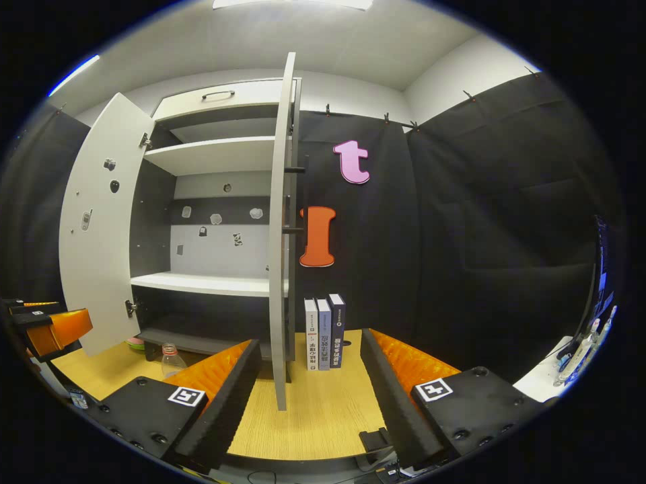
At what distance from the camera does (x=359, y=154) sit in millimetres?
1075

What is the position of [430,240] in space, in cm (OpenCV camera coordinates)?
(59.4, -1.4, 108.2)

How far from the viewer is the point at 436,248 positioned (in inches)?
41.29

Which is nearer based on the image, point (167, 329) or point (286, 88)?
point (286, 88)

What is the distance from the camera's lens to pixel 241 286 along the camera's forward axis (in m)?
0.551

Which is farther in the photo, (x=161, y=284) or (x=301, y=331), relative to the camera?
(x=301, y=331)

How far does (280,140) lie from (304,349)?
86.8 cm

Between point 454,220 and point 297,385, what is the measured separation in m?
1.080

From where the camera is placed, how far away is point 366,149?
109.1cm

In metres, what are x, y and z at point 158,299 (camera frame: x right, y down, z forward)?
(-0.655, 0.261, 0.645)

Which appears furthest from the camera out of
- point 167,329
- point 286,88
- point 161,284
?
point 167,329

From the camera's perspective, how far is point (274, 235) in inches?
10.72

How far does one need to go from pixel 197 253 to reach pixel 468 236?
4.092ft

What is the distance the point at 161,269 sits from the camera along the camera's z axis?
2.217 ft

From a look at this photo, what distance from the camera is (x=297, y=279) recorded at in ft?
3.244

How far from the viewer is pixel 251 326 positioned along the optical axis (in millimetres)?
725

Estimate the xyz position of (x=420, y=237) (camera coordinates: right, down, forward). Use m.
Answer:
(0.558, -0.031, 1.132)

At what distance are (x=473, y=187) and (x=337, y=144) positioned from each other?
0.760 metres

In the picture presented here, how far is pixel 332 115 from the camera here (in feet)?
3.518

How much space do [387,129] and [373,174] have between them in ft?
1.326

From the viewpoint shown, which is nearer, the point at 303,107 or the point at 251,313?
the point at 251,313

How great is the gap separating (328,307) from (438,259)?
28.27 inches

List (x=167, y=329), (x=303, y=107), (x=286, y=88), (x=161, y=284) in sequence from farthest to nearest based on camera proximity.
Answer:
(x=303, y=107) → (x=167, y=329) → (x=161, y=284) → (x=286, y=88)
